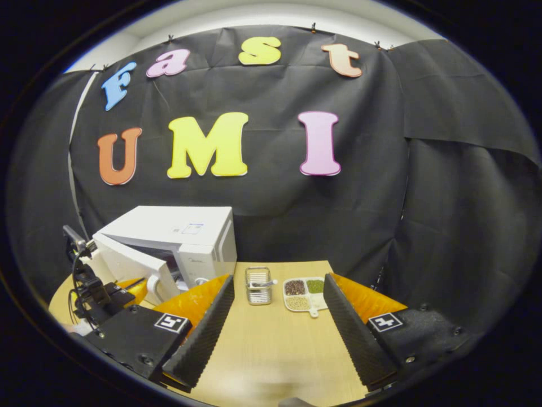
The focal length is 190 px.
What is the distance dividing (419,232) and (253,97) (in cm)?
98.8

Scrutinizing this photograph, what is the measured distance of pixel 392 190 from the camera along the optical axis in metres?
0.717

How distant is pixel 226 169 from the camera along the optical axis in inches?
27.92

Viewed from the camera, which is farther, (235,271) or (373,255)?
(373,255)

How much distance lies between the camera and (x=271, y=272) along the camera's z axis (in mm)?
629

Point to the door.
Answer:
(127, 263)

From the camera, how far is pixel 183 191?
2.344ft

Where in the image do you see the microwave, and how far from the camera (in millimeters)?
(174,226), 469 millimeters

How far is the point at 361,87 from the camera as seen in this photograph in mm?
589

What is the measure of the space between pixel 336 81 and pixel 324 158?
0.435m

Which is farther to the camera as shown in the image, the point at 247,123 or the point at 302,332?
the point at 247,123

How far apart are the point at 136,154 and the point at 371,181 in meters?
1.057

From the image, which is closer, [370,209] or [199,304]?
[199,304]

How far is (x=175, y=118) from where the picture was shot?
2.048 ft

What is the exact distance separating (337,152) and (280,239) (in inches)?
19.22

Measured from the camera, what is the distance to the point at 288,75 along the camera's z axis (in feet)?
1.960

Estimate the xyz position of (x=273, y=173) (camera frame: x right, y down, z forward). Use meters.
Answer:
(0.010, -0.136, 0.709)

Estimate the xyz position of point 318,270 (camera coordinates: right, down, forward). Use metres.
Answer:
(0.179, 0.287, 0.628)

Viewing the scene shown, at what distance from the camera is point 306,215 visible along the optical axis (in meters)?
0.753
